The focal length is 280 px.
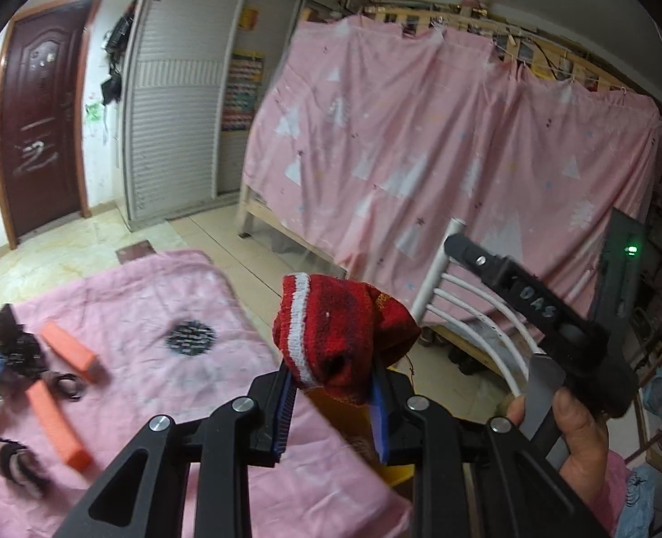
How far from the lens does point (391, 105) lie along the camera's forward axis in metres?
1.073

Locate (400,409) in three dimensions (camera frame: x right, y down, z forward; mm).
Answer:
(21, 42, 75)

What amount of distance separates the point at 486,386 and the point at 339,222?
3.756 feet

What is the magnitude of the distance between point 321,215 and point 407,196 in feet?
1.538

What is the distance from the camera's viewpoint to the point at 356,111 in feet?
3.885

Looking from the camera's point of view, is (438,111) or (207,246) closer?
(438,111)

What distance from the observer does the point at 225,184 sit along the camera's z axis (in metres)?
2.177

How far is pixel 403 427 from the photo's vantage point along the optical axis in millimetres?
69

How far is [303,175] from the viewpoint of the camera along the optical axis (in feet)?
4.453

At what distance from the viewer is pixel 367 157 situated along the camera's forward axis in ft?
3.943

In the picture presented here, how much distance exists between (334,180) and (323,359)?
1.319 metres

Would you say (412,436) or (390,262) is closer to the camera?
(412,436)

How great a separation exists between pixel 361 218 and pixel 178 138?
4.755 ft

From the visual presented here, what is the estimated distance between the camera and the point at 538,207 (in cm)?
84.4

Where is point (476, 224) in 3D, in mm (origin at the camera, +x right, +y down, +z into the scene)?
(592, -187, 1017)

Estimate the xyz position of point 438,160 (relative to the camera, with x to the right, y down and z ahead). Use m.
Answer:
(0.434, -0.448, 1.011)

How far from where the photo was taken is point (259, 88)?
1.893 meters

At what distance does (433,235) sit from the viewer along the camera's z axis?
1106 mm

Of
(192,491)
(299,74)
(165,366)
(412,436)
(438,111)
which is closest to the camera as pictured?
(412,436)

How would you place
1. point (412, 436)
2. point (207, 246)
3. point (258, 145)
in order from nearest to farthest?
point (412, 436)
point (258, 145)
point (207, 246)

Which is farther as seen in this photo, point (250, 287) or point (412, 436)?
point (250, 287)

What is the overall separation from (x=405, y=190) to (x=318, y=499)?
1115 mm

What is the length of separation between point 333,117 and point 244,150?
1201mm
